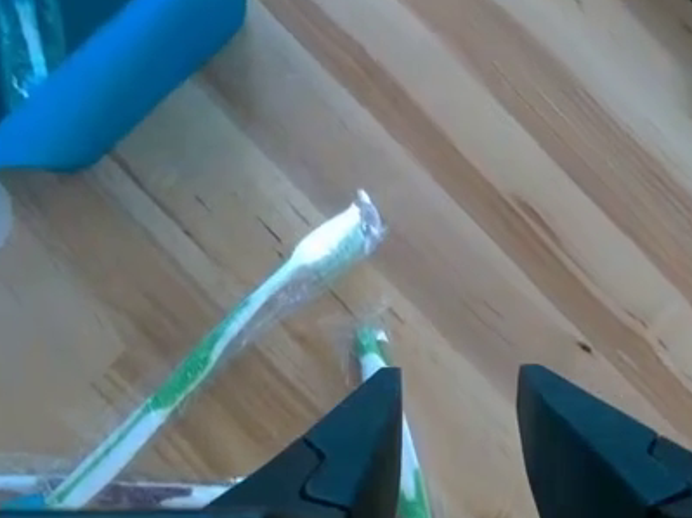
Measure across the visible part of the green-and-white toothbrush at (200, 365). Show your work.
True span ≈ 17.5 cm
Edge pixels: (46, 502), (376, 210)
Span in pixels = sqrt((376 - 46)^2 + (502 - 210)^2) = 441 px
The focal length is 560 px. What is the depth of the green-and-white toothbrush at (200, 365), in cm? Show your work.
Distance = focal length * true span / span in pixels = 560 * 17.5 / 441 = 22.2 cm
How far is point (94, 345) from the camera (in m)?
0.23
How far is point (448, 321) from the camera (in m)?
0.24
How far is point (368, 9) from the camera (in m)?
0.24
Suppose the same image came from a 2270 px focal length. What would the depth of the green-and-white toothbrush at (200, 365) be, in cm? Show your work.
Distance = focal length * true span / span in pixels = 2270 * 17.5 / 441 = 90.1 cm
